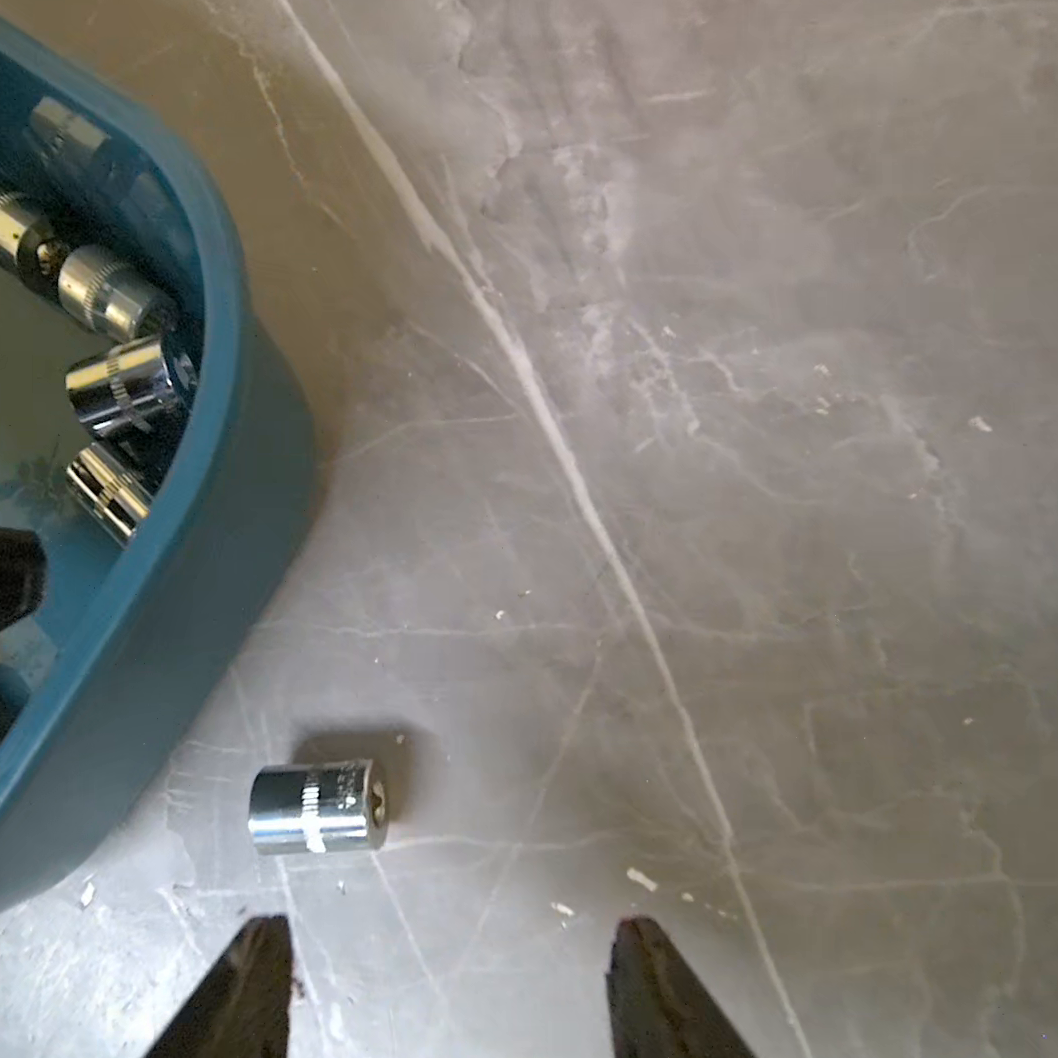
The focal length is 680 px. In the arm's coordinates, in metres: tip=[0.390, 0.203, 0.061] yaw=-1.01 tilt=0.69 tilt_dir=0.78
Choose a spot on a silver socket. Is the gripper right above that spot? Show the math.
Silver socket: pixel (320, 806)
Spot straight below the gripper: (478, 873)
Gap right in the image ~ -0.030 m
Gap up in the image ~ 0.014 m
Image right, in the arm's axes = (cos(yaw), sin(yaw)) = (cos(-1.01), sin(-1.01)) = (0.532, -0.847)
Image up, in the arm's axes = (-sin(yaw), cos(yaw)) = (0.847, 0.532)
Move = gap right * image right + gap up * image up = -0.030 * (0.532, -0.847) + 0.014 * (0.847, 0.532) = (-0.004, 0.033) m
New position = tip + move = (0.390, 0.203) + (-0.004, 0.033) = (0.386, 0.236) m
Distance to move = sqrt((-0.004)**2 + 0.033**2) = 0.033 m
Lined up (within 0.02 m)? 0.033 >= 0.02, so no
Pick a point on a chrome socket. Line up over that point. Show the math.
Chrome socket: pixel (127, 385)
Spot straight below the gripper: (478, 873)
Gap right in the image ~ -0.079 m
Gap up in the image ~ 0.102 m
Image right, in the arm's axes = (cos(yaw), sin(yaw)) = (cos(-1.01), sin(-1.01)) = (0.532, -0.847)
Image up, in the arm's axes = (-sin(yaw), cos(yaw)) = (0.847, 0.532)
Move = gap right * image right + gap up * image up = -0.079 * (0.532, -0.847) + 0.102 * (0.847, 0.532) = (0.044, 0.121) m
New position = tip + move = (0.390, 0.203) + (0.044, 0.121) = (0.434, 0.324) m
Distance to move = sqrt(0.044**2 + 0.121**2) = 0.129 m
Lined up to begin with (within 0.02 m)? 0.129 >= 0.02, so no
